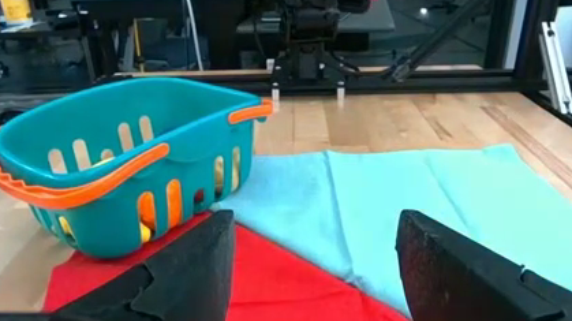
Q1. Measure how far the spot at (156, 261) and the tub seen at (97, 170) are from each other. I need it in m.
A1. 0.250

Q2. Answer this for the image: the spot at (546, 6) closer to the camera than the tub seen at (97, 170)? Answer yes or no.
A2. No

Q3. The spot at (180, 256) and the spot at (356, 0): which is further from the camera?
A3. spot at (356, 0)

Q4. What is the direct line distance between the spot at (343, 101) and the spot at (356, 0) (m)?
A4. 0.191

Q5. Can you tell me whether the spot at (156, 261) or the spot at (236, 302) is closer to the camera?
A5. spot at (156, 261)

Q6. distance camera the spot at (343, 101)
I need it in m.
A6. 0.704

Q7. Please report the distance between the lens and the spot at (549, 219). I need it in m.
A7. 0.396

